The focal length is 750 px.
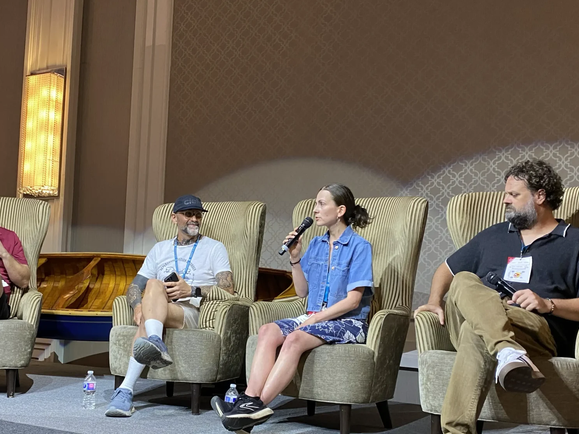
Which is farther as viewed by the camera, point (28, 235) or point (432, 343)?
point (28, 235)

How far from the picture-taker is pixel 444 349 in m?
2.66

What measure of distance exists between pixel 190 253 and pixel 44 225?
93 cm

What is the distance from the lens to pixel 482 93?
154 inches

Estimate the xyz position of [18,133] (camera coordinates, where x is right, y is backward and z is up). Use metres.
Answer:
(-1.99, -5.43, 0.62)

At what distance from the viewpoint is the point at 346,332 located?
110 inches

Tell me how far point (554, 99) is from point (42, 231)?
2633mm

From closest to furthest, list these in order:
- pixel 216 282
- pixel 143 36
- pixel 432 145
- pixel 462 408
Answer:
pixel 462 408 → pixel 216 282 → pixel 432 145 → pixel 143 36

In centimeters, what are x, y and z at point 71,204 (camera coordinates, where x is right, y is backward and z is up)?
(-151, -509, 8)

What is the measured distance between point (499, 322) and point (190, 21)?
332 cm

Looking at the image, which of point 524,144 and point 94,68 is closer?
point 524,144

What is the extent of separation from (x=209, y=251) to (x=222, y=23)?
1.89 metres

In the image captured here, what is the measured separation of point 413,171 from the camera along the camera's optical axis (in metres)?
4.03

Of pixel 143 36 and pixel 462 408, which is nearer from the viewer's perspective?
pixel 462 408

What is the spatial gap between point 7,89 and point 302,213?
3233mm

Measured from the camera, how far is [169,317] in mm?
3124

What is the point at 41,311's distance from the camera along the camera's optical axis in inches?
149

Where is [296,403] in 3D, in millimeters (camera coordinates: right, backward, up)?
(36, -3615, -912)

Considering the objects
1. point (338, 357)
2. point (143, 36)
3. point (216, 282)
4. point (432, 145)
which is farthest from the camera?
point (143, 36)

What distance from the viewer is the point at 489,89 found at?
3885 mm

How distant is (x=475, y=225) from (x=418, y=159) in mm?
1041

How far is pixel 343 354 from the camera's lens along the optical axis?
2.68 meters

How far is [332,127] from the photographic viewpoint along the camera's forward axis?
14.0ft
